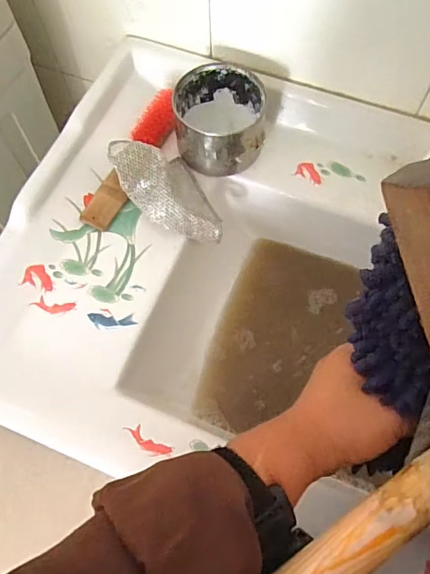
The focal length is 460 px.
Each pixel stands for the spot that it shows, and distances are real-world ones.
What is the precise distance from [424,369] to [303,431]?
3.24 inches

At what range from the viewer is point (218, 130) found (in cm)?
54.9

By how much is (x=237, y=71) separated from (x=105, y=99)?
0.166 m

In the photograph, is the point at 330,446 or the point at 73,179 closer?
the point at 330,446

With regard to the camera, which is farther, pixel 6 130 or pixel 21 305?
pixel 6 130

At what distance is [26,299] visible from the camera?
478 mm

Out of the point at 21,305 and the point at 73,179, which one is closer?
the point at 21,305

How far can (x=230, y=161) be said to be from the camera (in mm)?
519

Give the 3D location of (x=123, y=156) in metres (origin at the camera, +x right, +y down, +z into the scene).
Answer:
(-0.096, -0.137, 0.484)

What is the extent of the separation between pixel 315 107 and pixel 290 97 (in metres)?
0.032

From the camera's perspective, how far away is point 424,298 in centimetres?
24.3

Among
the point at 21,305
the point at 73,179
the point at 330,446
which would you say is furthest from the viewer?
the point at 73,179

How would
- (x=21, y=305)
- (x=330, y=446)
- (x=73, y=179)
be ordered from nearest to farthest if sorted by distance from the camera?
(x=330, y=446)
(x=21, y=305)
(x=73, y=179)

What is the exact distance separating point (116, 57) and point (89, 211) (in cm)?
20.6

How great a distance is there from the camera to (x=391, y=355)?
28.8 centimetres

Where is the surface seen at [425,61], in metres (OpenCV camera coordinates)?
(0.221, -0.237, 0.484)

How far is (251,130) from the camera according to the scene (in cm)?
49.3

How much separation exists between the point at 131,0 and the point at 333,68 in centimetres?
25.3

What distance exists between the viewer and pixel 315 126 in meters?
0.556

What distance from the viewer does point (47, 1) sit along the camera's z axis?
0.589 meters

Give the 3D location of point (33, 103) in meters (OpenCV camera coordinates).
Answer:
(-0.238, -0.241, 0.606)

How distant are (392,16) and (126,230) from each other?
0.357m

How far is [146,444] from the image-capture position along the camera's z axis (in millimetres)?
409
